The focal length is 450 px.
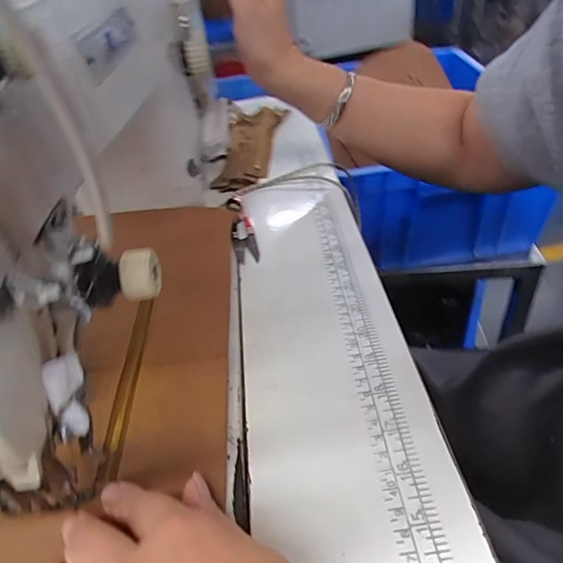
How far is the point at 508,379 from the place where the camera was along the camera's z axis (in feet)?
1.502

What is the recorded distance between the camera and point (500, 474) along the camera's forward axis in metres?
0.399

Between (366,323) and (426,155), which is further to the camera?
(426,155)

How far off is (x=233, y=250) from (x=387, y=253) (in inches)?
15.61

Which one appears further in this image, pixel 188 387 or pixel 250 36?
pixel 250 36

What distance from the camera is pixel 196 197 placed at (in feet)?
1.482

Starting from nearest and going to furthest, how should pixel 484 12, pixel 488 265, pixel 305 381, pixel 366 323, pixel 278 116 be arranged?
pixel 305 381 < pixel 366 323 < pixel 278 116 < pixel 488 265 < pixel 484 12

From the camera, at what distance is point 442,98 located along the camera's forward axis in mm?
444

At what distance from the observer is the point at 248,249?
0.404m

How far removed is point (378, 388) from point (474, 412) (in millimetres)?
216

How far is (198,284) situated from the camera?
401 mm

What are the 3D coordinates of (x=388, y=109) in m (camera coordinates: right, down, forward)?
(0.107, -0.172, 0.448)

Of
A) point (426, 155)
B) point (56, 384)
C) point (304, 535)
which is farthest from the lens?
point (426, 155)

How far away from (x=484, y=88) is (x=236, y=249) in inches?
9.80

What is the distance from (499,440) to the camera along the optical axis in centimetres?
42.1

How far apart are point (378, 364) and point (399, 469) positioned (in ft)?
0.233

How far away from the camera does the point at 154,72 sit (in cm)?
34.1

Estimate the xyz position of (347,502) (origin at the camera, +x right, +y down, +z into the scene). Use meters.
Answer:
(0.034, 0.114, 0.230)

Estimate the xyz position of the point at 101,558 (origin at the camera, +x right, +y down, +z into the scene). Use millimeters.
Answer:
(-70, 108, 174)

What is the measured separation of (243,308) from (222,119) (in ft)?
0.762

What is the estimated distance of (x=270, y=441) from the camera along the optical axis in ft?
0.849

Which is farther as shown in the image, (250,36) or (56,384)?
(250,36)

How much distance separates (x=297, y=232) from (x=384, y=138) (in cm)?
14.0
